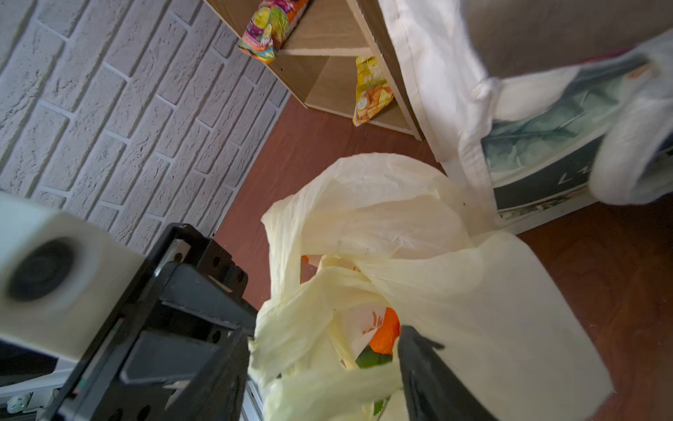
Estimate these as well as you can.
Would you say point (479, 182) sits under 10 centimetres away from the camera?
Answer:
no
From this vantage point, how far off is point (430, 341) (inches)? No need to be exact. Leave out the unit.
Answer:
5
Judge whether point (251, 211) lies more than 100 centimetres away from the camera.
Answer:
no
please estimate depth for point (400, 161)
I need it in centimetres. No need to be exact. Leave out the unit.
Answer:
14
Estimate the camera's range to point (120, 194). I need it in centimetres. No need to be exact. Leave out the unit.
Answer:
55
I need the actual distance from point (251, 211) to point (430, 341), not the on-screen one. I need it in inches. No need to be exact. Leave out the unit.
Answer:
21
